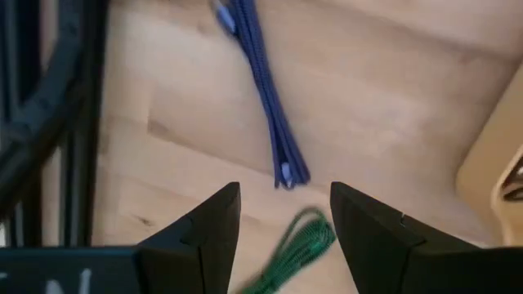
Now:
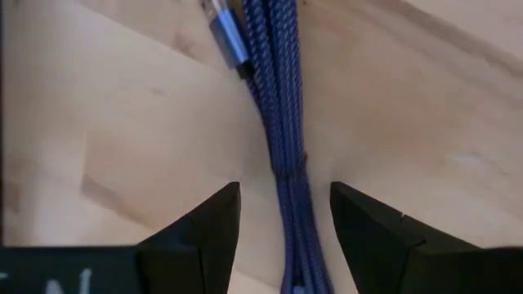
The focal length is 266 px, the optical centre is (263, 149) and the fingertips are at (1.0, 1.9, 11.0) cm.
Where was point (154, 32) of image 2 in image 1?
[187, 24]
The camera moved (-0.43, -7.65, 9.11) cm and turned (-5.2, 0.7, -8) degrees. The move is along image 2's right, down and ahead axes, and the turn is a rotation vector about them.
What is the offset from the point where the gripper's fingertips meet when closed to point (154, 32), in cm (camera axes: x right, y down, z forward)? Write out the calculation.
Match in image 1: (187, 24)
Lens distortion: small
With the camera's turn undone = (187, 24) rotated by (5.2, -0.7, 8) degrees = (200, -18)
Shift in y = -18 - 32 = -50 px
Pixels from centre = -18 - 149 = -167 px
Depth = (focal length · move down - pixels from centre · move ahead) / shift = (266 · (-7.65) - (-167) · 9.11) / (-50) = (-2034.9 - (-1521.37)) / (-50) = -513.53 / (-50) = 10.3 cm
Right of the camera = (x - centre x) · depth / focal length = (154 - 263) · 10.3 / 266 = -4.2 cm
Down from the camera = (y - centre y) · depth / focal length = (32 - 149) · 10.3 / 266 = -4.5 cm
Offset = (right, down, depth) - fingertips = (-4.2, -4.5, 10.3) - (1.0, 1.9, 11.0) = (-5.2, -6.4, -0.7) cm
Would closing now pinch that exact spot? no
